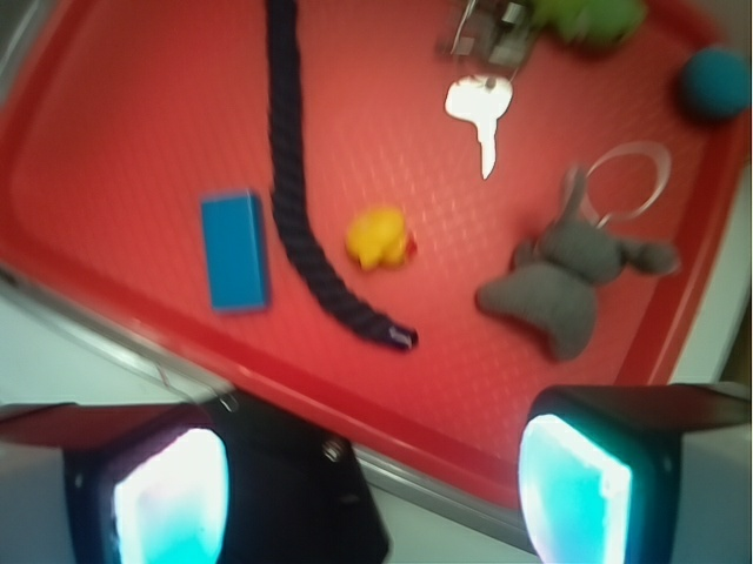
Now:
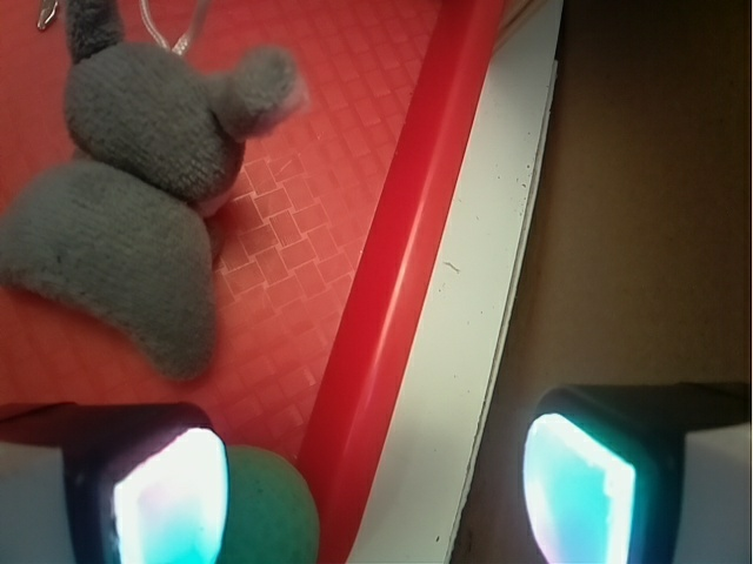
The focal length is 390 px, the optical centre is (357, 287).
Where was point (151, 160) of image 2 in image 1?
[592, 264]
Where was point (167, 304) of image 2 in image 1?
[583, 322]
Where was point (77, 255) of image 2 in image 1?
[555, 300]
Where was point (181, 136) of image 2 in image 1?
[610, 256]
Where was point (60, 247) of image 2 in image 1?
[548, 295]
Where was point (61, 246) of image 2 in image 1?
[548, 295]
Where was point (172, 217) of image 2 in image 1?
[593, 286]
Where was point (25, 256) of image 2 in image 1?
[526, 296]
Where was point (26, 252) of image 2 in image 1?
[528, 294]
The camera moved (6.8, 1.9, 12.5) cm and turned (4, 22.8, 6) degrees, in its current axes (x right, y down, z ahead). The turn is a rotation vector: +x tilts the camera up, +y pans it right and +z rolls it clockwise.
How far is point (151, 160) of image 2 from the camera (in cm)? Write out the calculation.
Same point in image 1: (592, 264)
Lens distortion: small
Without the rotation = (592, 264) rotated by (-4, -22.8, -6) degrees = (412, 279)
Shift in x = 412 - 151 = 261 px
Pixels from centre = 412 - 357 = 55 px
Depth = (focal length · move right - pixels from centre · move ahead) / shift = (390 · 6.8 - 55 · 12.5) / 261 = (2652 - 687.5) / 261 = 1964.5 / 261 = 7.5 cm
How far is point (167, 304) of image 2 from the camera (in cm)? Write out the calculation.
Same point in image 1: (583, 322)
Lens distortion: small
Without the rotation = (583, 322) rotated by (-4, -22.8, -6) degrees = (411, 330)
Shift in x = 411 - 167 = 244 px
Pixels from centre = 411 - 357 = 54 px
Depth = (focal length · move right - pixels from centre · move ahead) / shift = (390 · 6.8 - 54 · 12.5) / 244 = (2652 - 675) / 244 = 1977 / 244 = 8.1 cm
